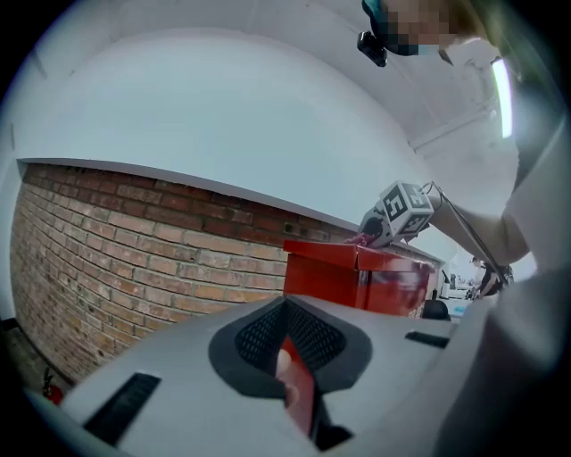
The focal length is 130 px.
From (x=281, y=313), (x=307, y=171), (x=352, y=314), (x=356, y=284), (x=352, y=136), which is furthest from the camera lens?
(x=352, y=136)

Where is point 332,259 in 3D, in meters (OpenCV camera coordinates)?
(0.052, 0.035, 0.143)

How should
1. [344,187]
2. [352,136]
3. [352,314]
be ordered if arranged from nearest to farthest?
[352,314]
[344,187]
[352,136]

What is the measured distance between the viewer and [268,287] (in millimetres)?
497

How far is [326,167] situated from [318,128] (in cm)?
19.0

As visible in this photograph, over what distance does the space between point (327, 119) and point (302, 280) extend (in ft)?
2.31

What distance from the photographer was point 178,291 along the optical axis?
14.46 inches

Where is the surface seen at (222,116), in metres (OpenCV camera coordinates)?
(-0.204, -0.366, 0.340)

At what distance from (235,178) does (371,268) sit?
1.235 ft

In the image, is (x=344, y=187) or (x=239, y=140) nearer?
(x=239, y=140)

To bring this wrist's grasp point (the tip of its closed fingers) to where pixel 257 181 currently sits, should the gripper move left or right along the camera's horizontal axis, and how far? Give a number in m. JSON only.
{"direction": "left", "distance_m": 0.090}

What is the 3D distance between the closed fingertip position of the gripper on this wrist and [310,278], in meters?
0.10

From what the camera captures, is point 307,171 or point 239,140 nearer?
point 239,140

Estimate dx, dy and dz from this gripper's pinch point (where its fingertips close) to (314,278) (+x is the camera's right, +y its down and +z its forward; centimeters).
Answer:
(3.6, 2.2, 8.1)

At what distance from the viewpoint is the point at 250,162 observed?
0.37 metres

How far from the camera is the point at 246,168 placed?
1.210 ft

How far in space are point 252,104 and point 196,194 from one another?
390mm

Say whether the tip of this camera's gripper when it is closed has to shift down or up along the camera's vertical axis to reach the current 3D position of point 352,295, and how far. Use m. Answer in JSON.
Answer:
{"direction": "down", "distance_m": 0.022}

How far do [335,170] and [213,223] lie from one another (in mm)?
511

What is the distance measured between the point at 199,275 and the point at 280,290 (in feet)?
1.02

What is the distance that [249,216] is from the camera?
1.654 feet

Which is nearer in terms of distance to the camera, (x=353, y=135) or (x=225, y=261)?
(x=225, y=261)

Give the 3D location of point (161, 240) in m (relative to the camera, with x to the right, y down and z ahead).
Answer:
(-0.432, 0.043, 0.369)

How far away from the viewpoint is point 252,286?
47.3cm

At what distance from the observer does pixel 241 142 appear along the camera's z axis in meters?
0.36

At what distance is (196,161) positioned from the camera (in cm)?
31.5

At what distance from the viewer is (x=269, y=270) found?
50.9cm
